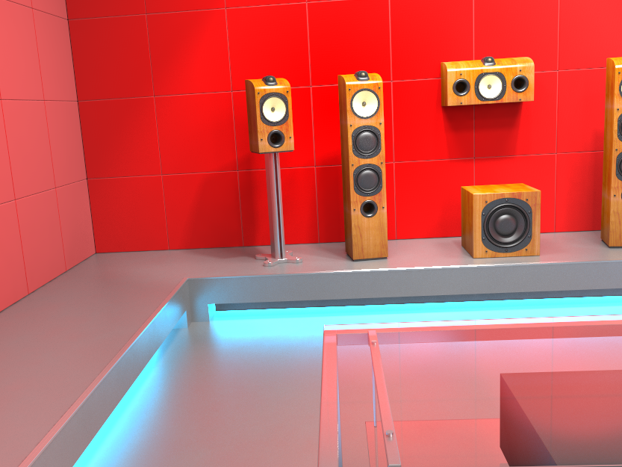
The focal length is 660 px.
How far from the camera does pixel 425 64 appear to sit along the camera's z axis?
4.10 m

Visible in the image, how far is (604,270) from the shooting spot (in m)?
3.50

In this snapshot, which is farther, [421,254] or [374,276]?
[421,254]

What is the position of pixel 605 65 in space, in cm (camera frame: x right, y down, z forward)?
(177, -101, 407)

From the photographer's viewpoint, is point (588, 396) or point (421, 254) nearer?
point (588, 396)

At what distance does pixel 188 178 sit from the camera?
4.28 meters

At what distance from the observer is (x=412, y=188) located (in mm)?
4247

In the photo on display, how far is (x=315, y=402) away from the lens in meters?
2.56

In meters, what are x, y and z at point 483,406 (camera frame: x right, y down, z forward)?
(0.25, 0.25, 0.95)

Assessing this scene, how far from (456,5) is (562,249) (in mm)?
1578

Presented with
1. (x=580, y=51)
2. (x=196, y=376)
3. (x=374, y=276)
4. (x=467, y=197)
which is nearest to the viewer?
(x=196, y=376)

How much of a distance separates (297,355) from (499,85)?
2.01 metres

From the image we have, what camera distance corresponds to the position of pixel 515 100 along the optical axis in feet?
12.8

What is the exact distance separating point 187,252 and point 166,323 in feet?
4.00

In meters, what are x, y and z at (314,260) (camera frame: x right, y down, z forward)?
(0.02, 0.16, 3.85)

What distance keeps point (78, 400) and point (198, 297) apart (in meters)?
1.55

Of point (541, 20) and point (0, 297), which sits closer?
point (0, 297)

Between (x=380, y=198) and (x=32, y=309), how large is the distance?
1908mm

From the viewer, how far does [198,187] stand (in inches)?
169

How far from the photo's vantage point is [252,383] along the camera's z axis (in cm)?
277

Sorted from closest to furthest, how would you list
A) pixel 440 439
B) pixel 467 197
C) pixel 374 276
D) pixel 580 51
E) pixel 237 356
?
pixel 440 439 < pixel 237 356 < pixel 374 276 < pixel 467 197 < pixel 580 51

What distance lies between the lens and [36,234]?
3545mm

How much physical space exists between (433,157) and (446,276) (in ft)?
3.20
